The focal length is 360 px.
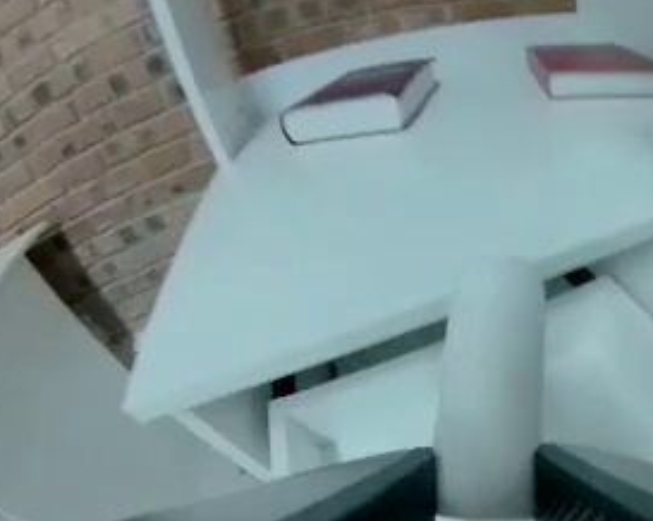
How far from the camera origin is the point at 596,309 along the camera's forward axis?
0.841ft

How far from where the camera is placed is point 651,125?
24.3 cm

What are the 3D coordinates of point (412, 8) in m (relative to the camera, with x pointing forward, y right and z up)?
(0.604, 0.129, 0.486)

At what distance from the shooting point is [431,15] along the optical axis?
23.93 inches

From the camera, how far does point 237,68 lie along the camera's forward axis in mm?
668

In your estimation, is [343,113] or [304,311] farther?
[343,113]

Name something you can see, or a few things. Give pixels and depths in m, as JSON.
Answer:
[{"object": "open desk drawer", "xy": [340, 412], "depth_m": 0.293}]

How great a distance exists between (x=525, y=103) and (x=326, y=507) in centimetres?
43.6

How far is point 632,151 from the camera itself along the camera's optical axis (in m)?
0.218

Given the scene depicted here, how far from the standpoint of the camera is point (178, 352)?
8.75 inches

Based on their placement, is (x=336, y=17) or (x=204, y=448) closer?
(x=336, y=17)

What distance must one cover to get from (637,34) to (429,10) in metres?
0.392

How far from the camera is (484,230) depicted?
0.206 meters

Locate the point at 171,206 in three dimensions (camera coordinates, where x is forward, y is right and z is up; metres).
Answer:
(0.818, -0.340, 0.113)

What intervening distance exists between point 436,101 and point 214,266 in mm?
345

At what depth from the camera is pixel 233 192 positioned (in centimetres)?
38.7

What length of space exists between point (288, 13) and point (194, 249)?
1.732ft

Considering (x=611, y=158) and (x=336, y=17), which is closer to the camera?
(x=611, y=158)
